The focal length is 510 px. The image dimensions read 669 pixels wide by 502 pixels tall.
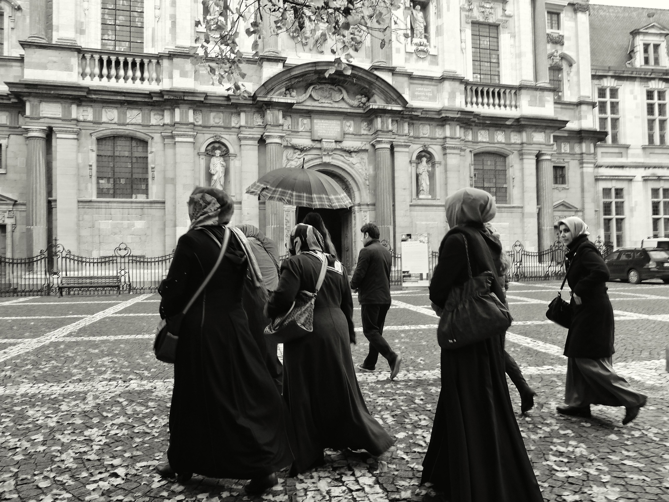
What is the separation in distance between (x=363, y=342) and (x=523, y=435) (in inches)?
169

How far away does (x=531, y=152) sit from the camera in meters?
24.4

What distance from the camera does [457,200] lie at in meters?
3.21

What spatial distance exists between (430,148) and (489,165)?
348cm

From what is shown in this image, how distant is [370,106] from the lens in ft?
69.9

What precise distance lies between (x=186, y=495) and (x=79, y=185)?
18.6 meters

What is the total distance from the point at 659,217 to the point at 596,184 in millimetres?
4564

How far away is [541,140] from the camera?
968 inches

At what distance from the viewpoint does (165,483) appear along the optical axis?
3.56 meters

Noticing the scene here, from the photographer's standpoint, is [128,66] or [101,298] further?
[128,66]

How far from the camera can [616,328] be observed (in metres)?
9.63

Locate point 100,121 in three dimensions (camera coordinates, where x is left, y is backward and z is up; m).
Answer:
(9.02, -19.48, 4.97)

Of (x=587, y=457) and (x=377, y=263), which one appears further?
(x=377, y=263)

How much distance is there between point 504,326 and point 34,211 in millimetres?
19906

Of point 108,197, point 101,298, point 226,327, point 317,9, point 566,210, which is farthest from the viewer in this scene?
point 566,210

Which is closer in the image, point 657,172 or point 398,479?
point 398,479

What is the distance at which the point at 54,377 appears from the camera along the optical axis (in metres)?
6.41

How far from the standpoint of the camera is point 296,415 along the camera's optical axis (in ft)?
12.1

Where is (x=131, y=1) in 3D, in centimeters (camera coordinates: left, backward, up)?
(840, -2092, 1033)

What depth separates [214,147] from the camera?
20.6 metres

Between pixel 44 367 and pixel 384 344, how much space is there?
4.65 metres

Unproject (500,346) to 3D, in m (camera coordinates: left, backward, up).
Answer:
(-1.08, -3.28, -0.62)

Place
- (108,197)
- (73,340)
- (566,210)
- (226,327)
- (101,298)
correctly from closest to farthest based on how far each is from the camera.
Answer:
(226,327), (73,340), (101,298), (108,197), (566,210)
